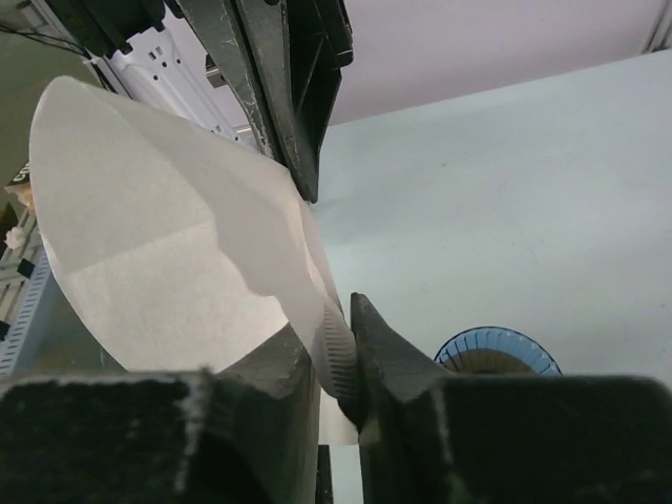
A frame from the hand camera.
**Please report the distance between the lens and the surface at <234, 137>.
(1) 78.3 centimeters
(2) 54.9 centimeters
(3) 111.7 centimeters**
(2)

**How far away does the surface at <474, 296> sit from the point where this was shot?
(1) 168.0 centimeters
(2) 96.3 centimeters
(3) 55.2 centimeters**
(3)

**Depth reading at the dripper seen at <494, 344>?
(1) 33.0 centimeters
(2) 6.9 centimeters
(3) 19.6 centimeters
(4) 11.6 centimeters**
(1)

